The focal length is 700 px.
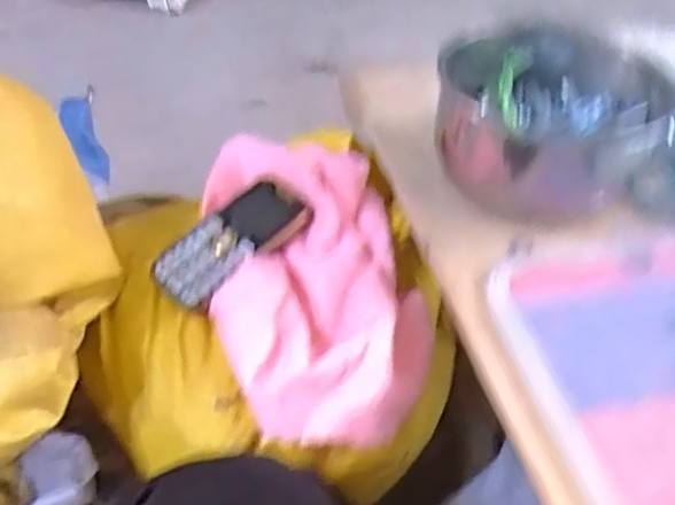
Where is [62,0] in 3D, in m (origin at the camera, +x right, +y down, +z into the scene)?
(-0.639, -0.585, 1.620)

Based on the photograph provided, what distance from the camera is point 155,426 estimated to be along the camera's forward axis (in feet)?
1.58

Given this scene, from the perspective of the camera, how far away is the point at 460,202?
523mm

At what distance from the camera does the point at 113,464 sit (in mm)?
542

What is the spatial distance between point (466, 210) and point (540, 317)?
0.11 m

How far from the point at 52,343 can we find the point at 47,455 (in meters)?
0.11

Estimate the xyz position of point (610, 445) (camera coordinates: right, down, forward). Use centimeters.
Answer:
(14.7, 10.5, 37.7)

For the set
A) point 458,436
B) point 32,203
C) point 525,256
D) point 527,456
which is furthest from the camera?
point 458,436

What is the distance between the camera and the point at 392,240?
55.1cm

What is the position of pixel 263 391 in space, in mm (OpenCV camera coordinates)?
(-49, 92, 460)

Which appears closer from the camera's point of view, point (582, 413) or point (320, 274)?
point (582, 413)

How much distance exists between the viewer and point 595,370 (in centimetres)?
41.3

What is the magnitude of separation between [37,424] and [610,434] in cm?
35.0

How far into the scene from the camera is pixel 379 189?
0.56 meters

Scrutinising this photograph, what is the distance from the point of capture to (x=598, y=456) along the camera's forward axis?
37.3 centimetres

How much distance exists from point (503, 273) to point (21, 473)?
38.9cm

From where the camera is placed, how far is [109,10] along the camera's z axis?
1.72 meters

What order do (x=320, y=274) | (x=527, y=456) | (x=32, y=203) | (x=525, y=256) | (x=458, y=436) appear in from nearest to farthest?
(x=527, y=456) < (x=32, y=203) < (x=525, y=256) < (x=320, y=274) < (x=458, y=436)

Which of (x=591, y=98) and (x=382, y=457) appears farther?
(x=591, y=98)

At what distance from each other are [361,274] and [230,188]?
131 millimetres

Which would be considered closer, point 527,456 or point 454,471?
point 527,456

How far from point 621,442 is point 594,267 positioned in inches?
5.26

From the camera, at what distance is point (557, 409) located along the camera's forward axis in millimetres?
392
